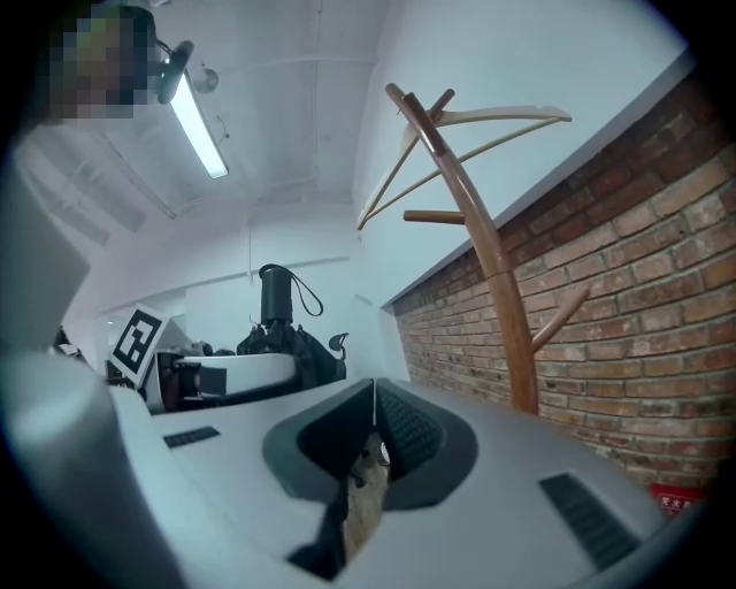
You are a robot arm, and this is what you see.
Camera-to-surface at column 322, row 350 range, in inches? around 7.0 in
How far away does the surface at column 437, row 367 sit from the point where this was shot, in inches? around 46.3 in
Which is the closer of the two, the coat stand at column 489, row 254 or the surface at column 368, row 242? the coat stand at column 489, row 254
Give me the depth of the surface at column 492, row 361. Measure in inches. around 26.6 in
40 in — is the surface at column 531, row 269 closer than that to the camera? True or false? true
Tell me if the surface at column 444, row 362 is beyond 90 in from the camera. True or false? false
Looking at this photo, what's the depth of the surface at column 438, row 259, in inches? around 30.2 in
